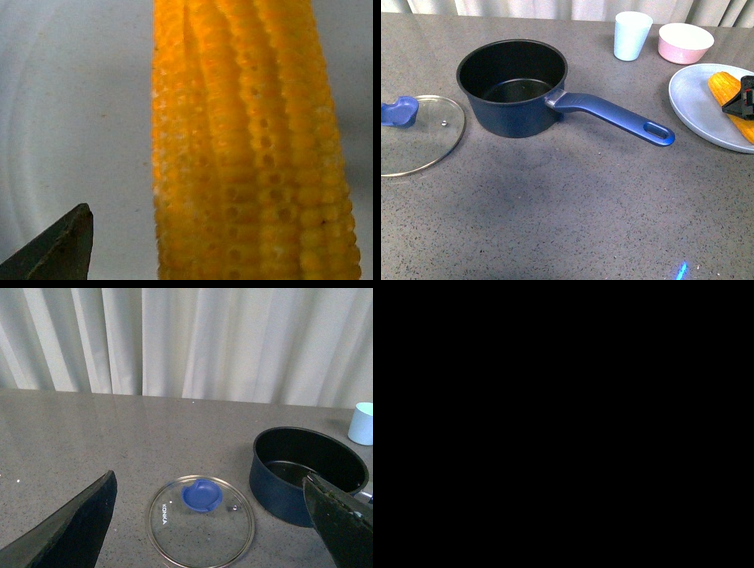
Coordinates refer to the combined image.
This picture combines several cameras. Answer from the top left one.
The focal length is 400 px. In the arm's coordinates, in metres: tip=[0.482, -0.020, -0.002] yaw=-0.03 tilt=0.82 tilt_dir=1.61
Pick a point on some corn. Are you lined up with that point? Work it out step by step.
Corn: pixel (246, 129)
Going straight down, the gripper lands at: (252, 212)
Offset right in the image ~ -0.001 m
Offset up in the image ~ 0.014 m
Image right, in the arm's axes = (cos(yaw), sin(yaw)) = (cos(-0.03), sin(-0.03)) = (1.000, -0.030)
Image up, in the arm's axes = (-sin(yaw), cos(yaw)) = (0.030, 1.000)
Move = offset right * image right + offset up * image up = -0.001 * (1.000, -0.030) + 0.014 * (0.030, 1.000) = (-0.001, 0.014) m
Target = tip + move = (0.482, -0.020) + (-0.001, 0.014) = (0.481, -0.006) m
Distance to move = sqrt((-0.001)**2 + 0.014**2) = 0.014 m
Lined up (within 0.02 m)? 0.014 < 0.02, so yes
